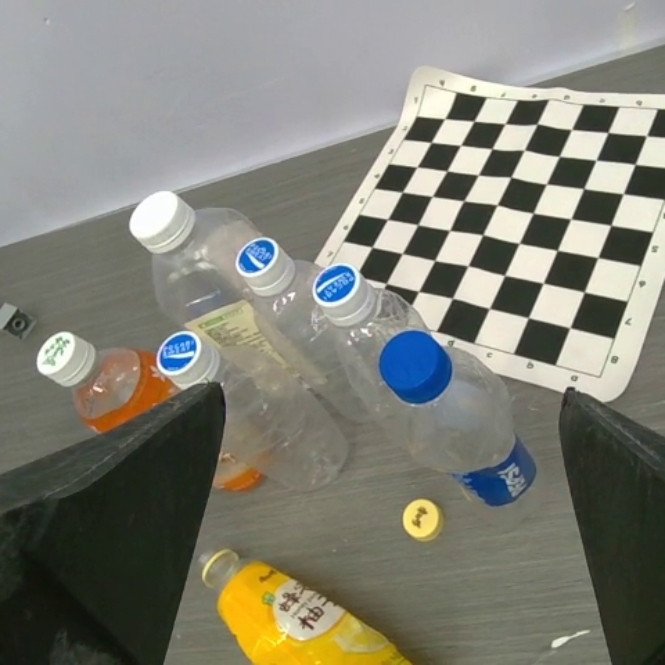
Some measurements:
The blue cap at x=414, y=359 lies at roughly 26.7 centimetres from the camera.
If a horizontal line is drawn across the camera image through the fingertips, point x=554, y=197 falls above it.
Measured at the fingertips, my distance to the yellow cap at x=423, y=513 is 33.8 centimetres.
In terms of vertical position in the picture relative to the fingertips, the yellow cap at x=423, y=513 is further down.
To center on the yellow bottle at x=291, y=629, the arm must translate left.
